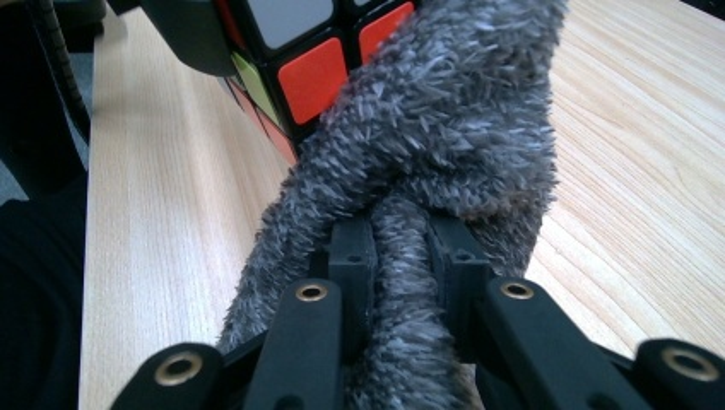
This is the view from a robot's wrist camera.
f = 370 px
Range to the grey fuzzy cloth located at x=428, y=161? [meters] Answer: 0.09 m
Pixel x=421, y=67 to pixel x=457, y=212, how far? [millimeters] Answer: 36 mm
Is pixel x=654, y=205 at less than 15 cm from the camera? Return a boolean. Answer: False
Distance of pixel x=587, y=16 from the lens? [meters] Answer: 0.38 m
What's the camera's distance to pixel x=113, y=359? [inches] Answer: 6 in
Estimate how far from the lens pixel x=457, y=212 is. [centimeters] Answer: 9 cm
